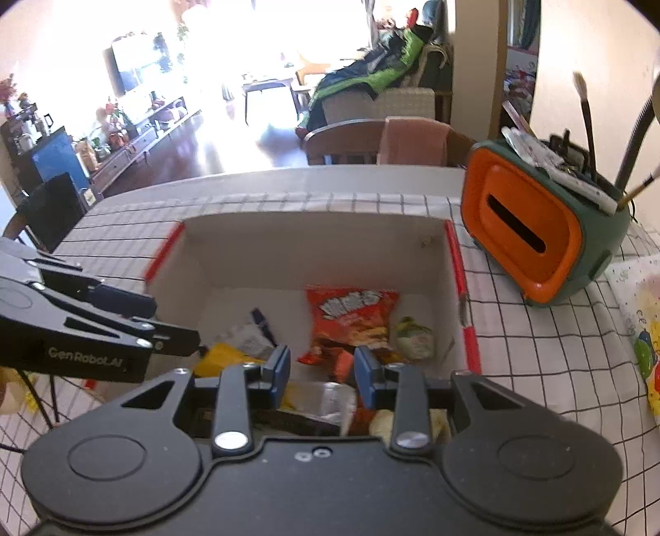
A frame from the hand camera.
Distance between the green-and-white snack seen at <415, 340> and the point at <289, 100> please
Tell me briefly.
Roughly 3809 millimetres.
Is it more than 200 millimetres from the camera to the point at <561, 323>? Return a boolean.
true
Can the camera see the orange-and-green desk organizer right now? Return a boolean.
true
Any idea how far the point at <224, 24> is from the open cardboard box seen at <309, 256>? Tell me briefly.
That's roughly 4709 millimetres.
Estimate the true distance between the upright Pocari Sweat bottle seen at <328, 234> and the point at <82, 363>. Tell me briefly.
This photo doesn't show any upright Pocari Sweat bottle.
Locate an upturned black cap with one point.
No upturned black cap in view, so I can't say.
